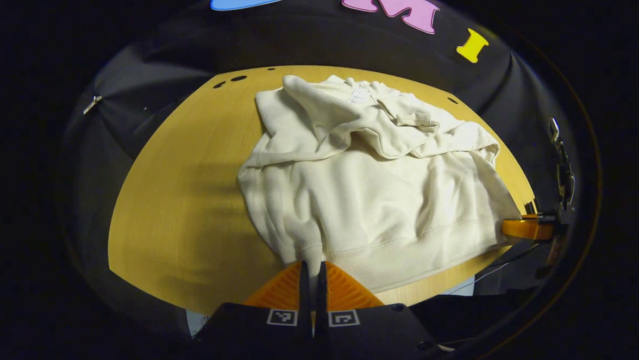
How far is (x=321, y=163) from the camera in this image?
0.193 meters

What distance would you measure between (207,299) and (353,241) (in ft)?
0.534

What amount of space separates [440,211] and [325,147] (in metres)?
0.161

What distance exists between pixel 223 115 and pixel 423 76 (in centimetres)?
76.8

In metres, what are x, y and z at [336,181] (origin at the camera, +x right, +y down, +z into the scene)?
(0.017, 0.002, 0.177)

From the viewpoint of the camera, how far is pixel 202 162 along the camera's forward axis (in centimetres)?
21.2

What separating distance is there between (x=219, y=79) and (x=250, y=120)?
0.398 meters

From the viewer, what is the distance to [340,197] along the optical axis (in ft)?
0.547

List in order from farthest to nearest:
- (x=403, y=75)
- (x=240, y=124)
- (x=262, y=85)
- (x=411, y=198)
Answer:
1. (x=403, y=75)
2. (x=262, y=85)
3. (x=240, y=124)
4. (x=411, y=198)

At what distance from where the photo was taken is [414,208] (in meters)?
0.173

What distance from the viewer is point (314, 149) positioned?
0.210 m

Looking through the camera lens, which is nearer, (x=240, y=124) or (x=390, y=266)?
(x=390, y=266)

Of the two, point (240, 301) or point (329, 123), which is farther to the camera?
point (329, 123)

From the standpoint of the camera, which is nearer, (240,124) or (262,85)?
(240,124)

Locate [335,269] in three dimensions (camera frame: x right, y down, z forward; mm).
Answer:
(13, 78, 117)

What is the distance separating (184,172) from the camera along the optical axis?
199mm

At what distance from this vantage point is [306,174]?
182 mm

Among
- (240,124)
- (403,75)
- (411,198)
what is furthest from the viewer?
(403,75)

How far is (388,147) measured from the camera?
0.214 metres

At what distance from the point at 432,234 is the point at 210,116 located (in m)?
0.431

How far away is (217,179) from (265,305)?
18.1 cm

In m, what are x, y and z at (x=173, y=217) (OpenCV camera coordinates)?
(-0.184, 0.050, 0.156)

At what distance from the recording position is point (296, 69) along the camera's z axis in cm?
47.9
